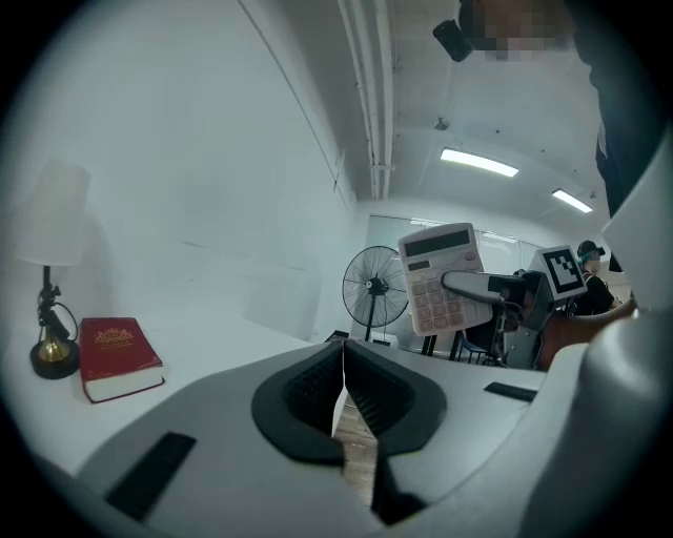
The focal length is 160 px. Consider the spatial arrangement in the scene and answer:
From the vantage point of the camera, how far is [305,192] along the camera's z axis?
1.095 metres

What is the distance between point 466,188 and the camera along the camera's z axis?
7.819ft

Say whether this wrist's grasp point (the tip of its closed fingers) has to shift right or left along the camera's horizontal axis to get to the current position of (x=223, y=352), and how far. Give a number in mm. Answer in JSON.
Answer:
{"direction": "left", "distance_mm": 358}

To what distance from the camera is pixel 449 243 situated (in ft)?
0.671

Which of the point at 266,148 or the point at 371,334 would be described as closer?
the point at 266,148

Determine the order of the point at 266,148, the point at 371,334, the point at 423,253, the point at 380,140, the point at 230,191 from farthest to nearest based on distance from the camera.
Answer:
the point at 371,334 > the point at 380,140 > the point at 266,148 > the point at 230,191 > the point at 423,253

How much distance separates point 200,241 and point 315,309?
1.345 m

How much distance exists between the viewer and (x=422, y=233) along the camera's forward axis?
217 millimetres

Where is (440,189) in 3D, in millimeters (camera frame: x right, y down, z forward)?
(1880, -1437, 2498)

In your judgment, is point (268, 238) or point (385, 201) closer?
point (268, 238)

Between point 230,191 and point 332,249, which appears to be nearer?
point 230,191

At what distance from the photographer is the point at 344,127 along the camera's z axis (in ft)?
5.051

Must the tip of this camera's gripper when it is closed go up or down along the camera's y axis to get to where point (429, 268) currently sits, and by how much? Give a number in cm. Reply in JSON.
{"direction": "up", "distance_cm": 5.1}

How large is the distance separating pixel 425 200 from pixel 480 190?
1.238 meters

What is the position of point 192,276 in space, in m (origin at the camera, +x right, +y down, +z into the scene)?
(-0.519, 0.037, 0.448)

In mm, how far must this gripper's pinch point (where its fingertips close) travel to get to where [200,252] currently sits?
630

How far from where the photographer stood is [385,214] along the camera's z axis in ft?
8.673

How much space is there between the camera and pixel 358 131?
1.840 m

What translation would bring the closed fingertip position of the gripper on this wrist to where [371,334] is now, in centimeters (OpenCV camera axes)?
(50.0, 100.4, 221.4)

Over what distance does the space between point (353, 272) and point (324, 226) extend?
1.851ft

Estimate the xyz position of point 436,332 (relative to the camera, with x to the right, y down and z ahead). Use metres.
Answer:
(0.144, 0.097, 0.202)

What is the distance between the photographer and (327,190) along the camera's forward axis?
4.792 feet

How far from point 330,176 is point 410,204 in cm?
178.8

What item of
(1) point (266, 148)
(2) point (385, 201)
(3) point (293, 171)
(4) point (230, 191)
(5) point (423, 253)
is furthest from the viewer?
(2) point (385, 201)

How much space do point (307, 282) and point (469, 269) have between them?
1.270m

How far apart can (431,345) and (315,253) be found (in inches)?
79.56

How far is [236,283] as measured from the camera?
0.650m
